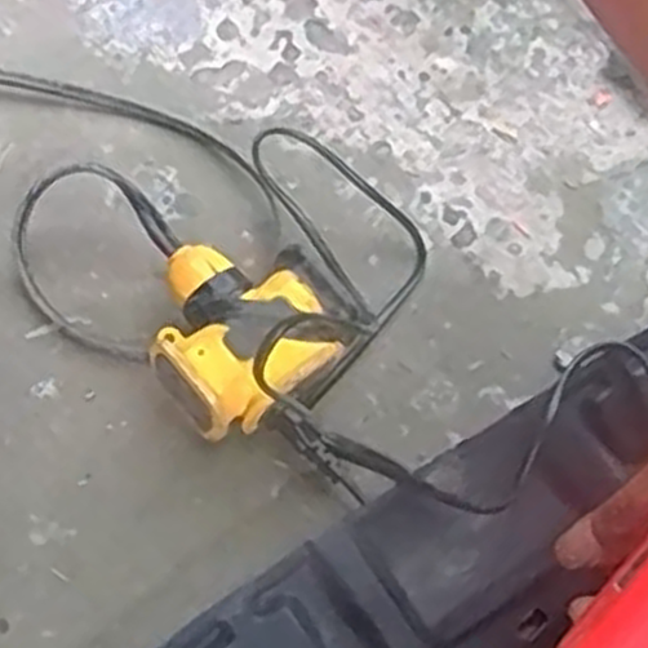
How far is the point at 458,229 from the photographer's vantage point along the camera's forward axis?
0.520 meters

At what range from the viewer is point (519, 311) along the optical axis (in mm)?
504

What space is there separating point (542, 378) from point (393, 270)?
0.092m

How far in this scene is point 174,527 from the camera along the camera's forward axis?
43.9 cm

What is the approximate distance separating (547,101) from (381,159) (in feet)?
0.329

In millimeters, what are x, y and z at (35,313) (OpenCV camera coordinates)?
(-140, -5, 480)

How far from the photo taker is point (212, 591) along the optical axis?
0.426 meters

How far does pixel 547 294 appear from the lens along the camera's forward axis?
507 millimetres

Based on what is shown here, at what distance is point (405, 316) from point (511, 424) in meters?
0.085

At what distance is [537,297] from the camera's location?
0.508m

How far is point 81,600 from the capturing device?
1.384 feet

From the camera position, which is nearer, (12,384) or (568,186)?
(12,384)

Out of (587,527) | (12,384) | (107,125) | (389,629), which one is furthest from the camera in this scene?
(107,125)

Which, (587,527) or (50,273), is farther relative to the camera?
(50,273)

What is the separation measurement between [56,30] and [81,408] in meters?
0.223

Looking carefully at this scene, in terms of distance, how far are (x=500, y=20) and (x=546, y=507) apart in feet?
0.963

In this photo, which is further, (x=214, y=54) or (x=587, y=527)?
(x=214, y=54)

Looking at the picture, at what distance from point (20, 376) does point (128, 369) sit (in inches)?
2.00

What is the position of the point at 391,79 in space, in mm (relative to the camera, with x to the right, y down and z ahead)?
(37, -133, 558)

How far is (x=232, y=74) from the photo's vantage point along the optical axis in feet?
1.804

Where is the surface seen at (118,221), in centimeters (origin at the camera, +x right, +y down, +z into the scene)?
(-10.4, -5.1, 50.4)

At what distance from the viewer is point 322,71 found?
556 mm

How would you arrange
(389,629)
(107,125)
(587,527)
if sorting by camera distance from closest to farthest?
1. (587,527)
2. (389,629)
3. (107,125)
